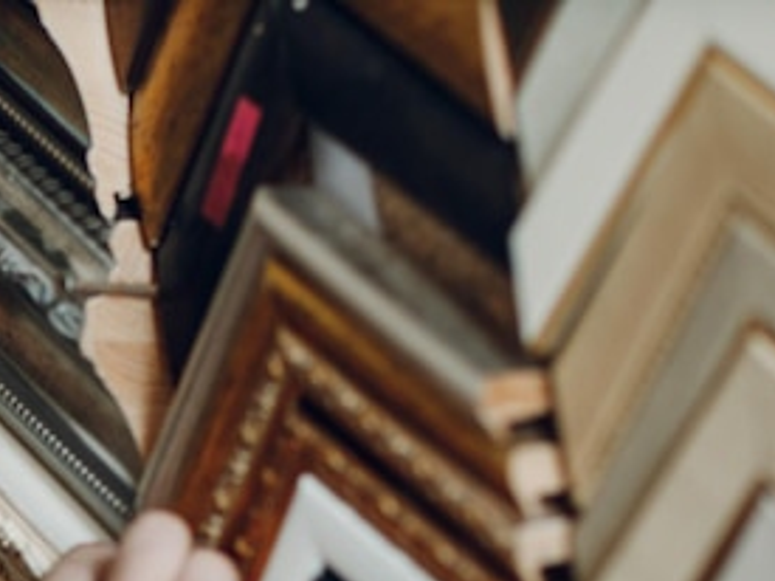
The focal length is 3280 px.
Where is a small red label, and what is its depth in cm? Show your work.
Location: (229, 162)
Edge pixels: (212, 224), (252, 100)
Apparent size = sqrt((252 - 212)^2 + (224 - 100)^2) = 130 px
Actual size: about 4.1 cm
Depth = focal length * actual size / apparent size = 3280 * 4.1 / 130 = 103.4 cm
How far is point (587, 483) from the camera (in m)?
0.964
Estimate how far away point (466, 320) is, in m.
0.971
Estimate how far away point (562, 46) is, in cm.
94.7
